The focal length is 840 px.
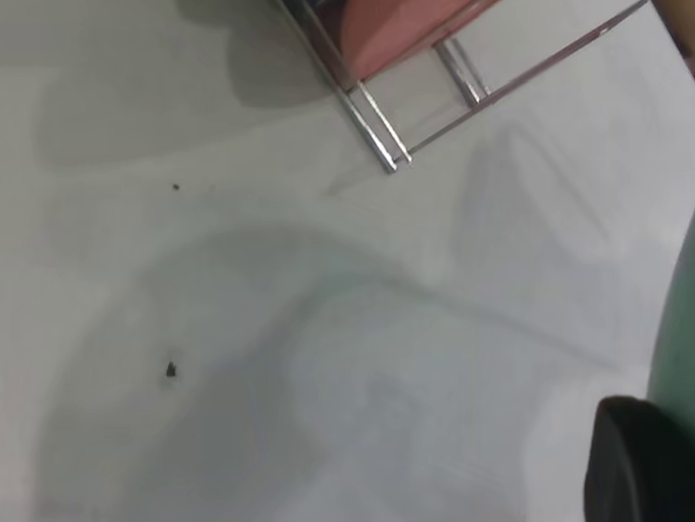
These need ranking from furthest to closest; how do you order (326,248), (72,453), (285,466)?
(326,248), (285,466), (72,453)

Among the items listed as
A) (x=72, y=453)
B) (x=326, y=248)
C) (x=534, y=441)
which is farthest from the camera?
(x=534, y=441)

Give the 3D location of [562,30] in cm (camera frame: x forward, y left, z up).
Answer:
(53.2, -13.4, 14.4)

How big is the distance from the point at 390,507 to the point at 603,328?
191 mm

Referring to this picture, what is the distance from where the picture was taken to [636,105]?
0.568 metres

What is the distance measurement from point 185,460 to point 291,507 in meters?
0.043

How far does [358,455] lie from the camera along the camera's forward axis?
310 millimetres

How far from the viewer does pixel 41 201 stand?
259 millimetres

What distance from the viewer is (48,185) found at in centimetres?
26.2

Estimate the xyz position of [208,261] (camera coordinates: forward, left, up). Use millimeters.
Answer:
(293, 49, 0)

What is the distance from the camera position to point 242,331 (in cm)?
29.3

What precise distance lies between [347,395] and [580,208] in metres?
0.220

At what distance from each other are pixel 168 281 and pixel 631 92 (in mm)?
400

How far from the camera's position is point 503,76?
0.466 m

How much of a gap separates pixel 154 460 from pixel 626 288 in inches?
12.37

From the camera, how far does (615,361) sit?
0.449 m

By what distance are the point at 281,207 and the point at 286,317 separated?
0.045 metres

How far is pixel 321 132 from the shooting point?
0.353 meters

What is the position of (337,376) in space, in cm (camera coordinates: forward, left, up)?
(31.6, 0.4, -4.4)

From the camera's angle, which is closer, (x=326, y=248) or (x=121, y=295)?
(x=121, y=295)

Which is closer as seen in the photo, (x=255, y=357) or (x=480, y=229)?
(x=255, y=357)

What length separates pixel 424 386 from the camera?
346 mm

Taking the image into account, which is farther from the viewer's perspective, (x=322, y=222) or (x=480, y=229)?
(x=480, y=229)
